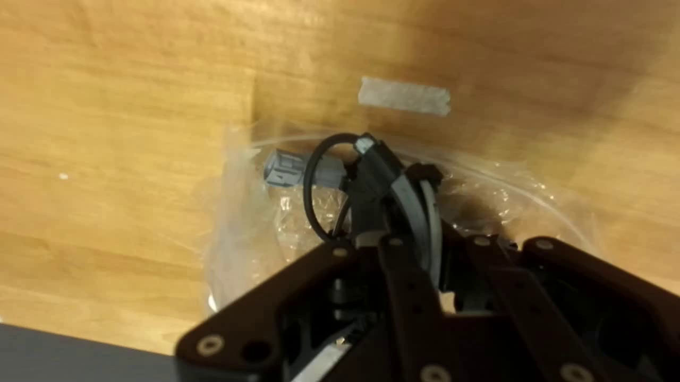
As the crow flies, the bag located at [239, 239] to the grey connector located at [287, 169] is 7 centimeters.
In this image, the depth of the spot at pixel [467, 332] is roughly 9 centimeters.
The grey connector located at [287, 169] is at a depth of 19 centimeters.
The spot at pixel [70, 294] and the spot at pixel [467, 332] sit about 35 centimeters from each other.
